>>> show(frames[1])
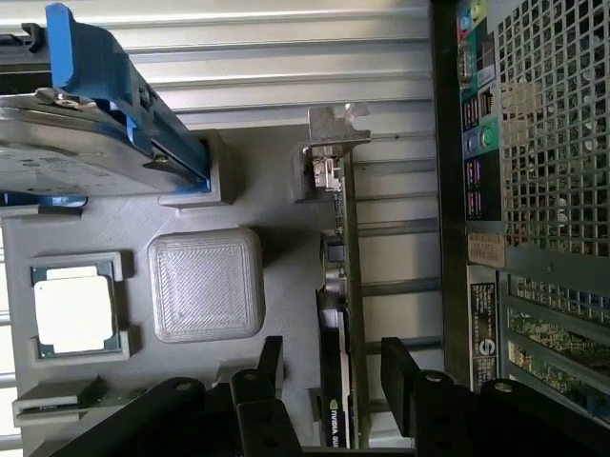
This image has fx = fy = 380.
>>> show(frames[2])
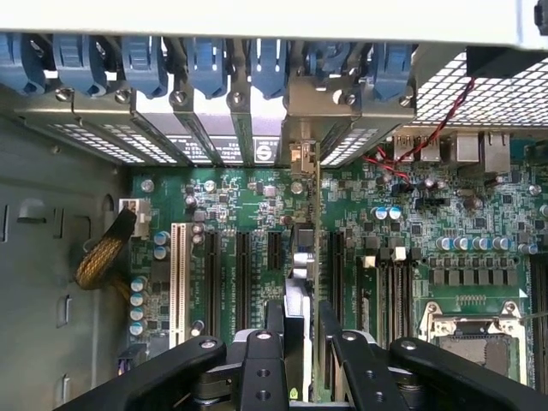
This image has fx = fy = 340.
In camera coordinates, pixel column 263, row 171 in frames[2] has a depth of 9.1 in.
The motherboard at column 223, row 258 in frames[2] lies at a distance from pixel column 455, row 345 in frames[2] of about 6.6 in.
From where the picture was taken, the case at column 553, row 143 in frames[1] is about 6.0 in away.
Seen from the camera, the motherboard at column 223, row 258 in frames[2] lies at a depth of 8.8 in.
